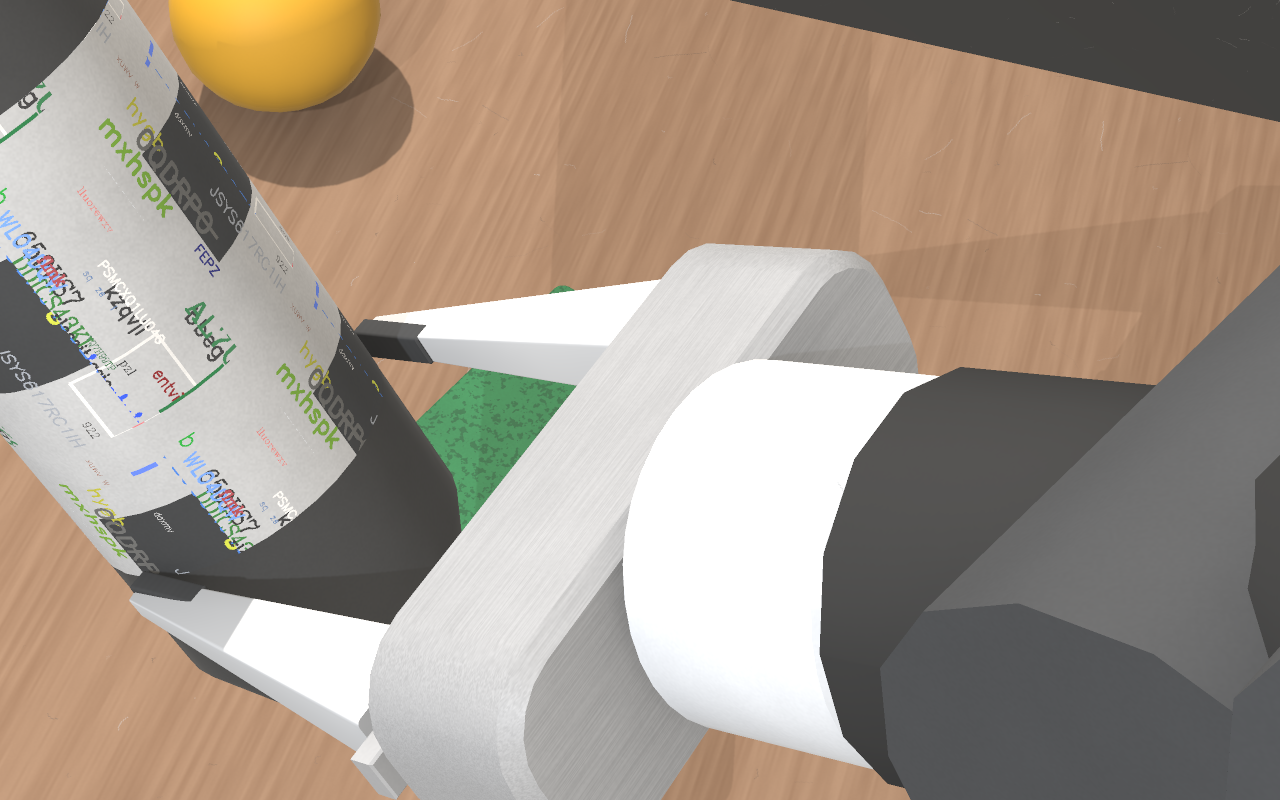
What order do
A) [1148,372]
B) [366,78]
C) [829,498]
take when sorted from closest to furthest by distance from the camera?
[829,498] < [1148,372] < [366,78]

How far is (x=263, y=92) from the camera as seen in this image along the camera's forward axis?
2.688 feet

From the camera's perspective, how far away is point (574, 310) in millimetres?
473

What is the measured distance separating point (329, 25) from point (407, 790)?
296 millimetres

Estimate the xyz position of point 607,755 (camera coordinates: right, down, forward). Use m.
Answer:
(-0.006, 0.062, 0.380)

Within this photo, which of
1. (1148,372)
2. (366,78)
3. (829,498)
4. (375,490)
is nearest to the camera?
(829,498)

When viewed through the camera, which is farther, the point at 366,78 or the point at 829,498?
the point at 366,78

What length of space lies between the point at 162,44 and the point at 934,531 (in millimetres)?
618

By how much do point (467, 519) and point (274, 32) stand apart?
0.720 ft

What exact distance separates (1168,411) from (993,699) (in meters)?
0.049

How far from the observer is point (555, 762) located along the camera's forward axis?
37.1 cm

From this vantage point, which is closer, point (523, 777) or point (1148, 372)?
point (523, 777)

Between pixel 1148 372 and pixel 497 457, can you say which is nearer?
pixel 497 457

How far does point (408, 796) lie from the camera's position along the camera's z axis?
67.2 centimetres

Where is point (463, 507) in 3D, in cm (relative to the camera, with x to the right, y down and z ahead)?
(-5.6, 3.4, 69.6)

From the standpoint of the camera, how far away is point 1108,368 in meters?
0.784

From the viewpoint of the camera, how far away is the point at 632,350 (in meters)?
0.419

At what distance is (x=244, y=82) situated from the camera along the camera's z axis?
32.10 inches

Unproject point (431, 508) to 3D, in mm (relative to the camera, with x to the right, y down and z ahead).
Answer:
(-48, 25, 502)

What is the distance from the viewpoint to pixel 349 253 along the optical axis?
2.660ft

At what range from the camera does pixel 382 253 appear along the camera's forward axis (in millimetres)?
811

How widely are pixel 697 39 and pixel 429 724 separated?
1.813 feet

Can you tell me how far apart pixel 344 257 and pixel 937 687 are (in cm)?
53.1
